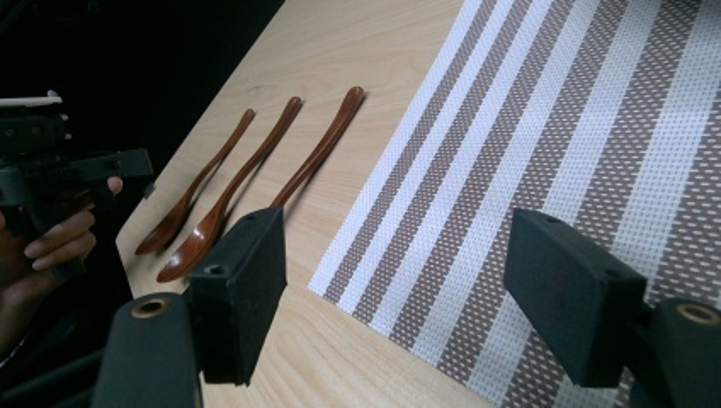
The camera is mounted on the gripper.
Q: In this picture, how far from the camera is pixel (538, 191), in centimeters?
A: 12.3 cm
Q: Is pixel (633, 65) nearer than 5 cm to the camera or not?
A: no
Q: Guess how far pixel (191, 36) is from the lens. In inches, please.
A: 43.7 in
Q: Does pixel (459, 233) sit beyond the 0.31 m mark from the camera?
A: no
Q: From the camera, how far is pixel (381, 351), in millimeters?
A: 132 mm
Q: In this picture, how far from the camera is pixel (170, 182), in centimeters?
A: 49.5 cm
